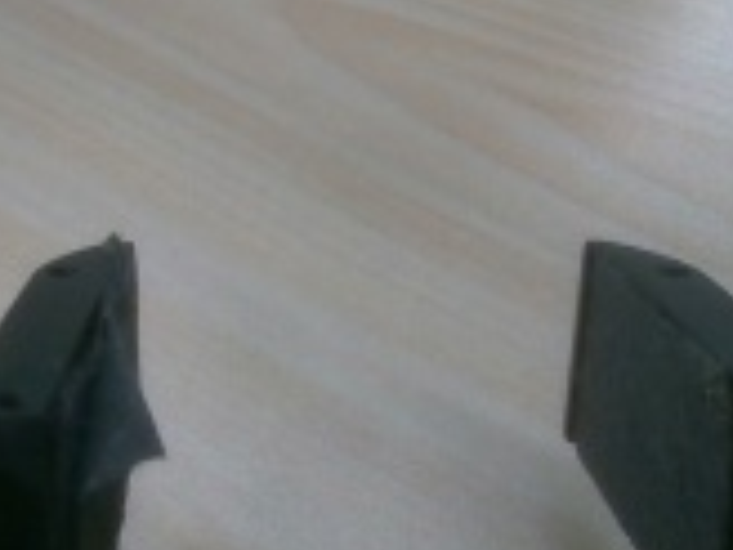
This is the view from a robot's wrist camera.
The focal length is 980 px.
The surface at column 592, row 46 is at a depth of 0.173 m.
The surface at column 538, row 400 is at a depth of 0.134 m.
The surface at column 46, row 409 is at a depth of 0.068 m.
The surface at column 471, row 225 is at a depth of 0.152 m.
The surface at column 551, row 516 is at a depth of 0.125 m.
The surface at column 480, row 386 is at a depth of 0.136 m.
